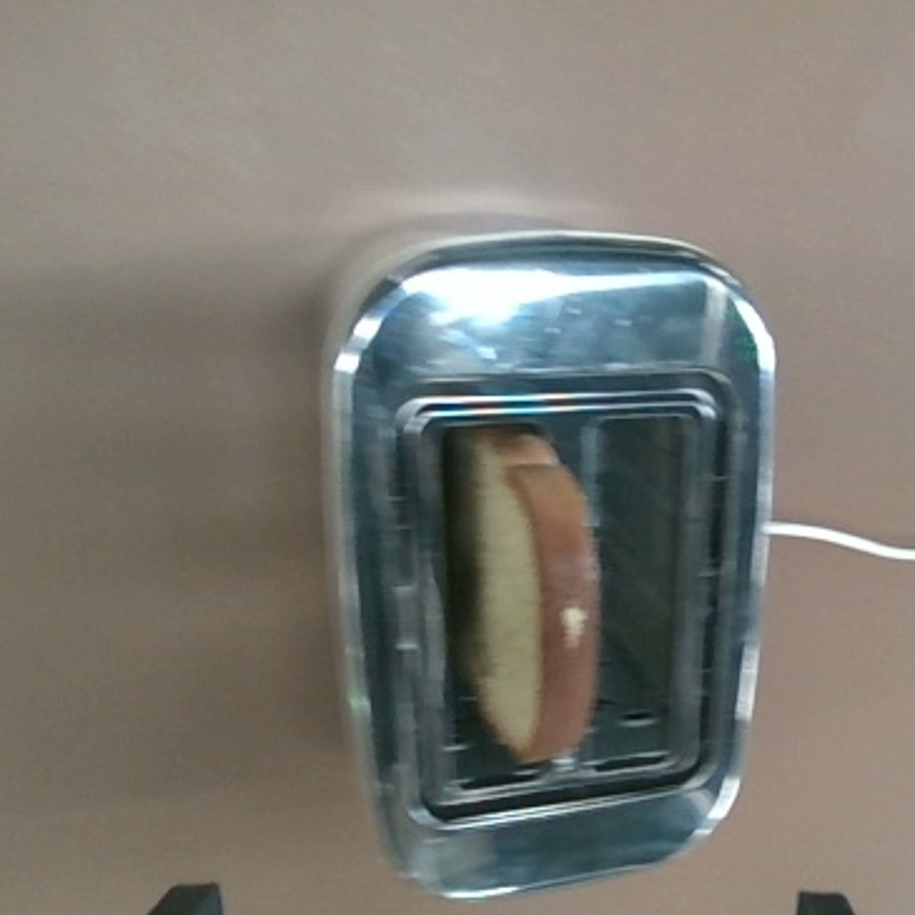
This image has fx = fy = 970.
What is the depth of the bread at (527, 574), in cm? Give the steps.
Real size ≈ 11.3 cm
Endpoints: (519, 424), (539, 764)
Apparent size = sqrt((539 - 519)^2 + (764 - 424)^2) = 341 px
Depth = focal length * real size / apparent size = 970 * 11.3 / 341 = 32.1 cm
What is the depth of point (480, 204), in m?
0.467
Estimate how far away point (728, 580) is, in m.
0.367
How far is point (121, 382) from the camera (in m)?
0.451
